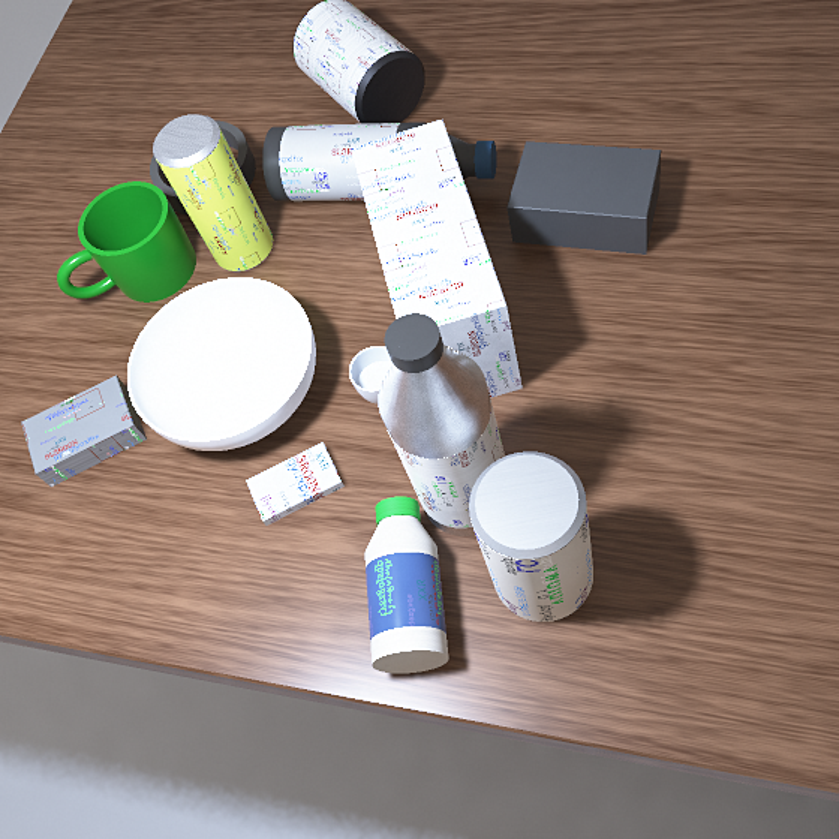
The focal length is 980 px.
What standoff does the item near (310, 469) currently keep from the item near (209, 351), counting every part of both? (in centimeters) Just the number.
2.3
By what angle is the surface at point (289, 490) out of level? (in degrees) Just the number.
0
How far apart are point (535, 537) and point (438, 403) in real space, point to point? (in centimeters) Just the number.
9.1
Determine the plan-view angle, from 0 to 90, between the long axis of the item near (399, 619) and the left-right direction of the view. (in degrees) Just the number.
85
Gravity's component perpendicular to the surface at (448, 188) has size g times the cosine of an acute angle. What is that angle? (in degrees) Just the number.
0
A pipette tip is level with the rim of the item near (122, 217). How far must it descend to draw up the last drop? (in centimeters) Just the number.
6.1
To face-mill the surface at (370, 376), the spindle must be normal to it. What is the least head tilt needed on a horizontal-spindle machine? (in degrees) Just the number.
89
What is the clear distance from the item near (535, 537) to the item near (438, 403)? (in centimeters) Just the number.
1.6
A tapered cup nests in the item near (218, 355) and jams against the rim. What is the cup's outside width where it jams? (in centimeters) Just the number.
14.0
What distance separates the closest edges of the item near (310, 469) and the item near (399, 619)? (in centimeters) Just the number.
4.5
